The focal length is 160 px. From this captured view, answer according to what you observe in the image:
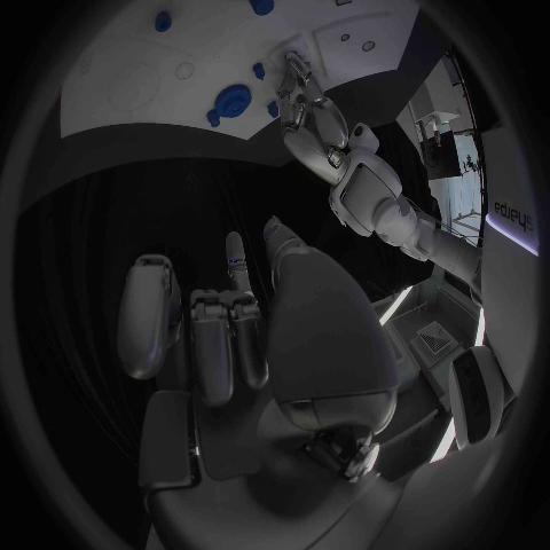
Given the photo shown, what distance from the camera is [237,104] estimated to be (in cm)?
18.7

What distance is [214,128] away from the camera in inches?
9.80

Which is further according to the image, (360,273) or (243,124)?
(360,273)

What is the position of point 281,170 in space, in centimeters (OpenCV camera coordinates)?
(5.3, -49.5, 82.5)

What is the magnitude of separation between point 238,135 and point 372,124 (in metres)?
0.541

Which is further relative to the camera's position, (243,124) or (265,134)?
(265,134)

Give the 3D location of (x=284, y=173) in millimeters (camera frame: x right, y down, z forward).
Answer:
(73, -480, 830)

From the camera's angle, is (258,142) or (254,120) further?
(258,142)

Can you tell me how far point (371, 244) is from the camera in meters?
0.979

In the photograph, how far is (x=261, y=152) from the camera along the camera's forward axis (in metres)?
0.511

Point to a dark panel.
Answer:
[513,217]

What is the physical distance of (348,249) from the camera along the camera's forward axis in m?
0.987

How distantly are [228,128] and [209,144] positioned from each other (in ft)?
0.218

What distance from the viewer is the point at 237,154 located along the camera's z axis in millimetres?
439

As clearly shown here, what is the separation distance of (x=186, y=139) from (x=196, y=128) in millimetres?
33

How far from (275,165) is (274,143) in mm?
322

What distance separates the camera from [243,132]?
0.312 meters

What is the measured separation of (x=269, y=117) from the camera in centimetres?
28.8
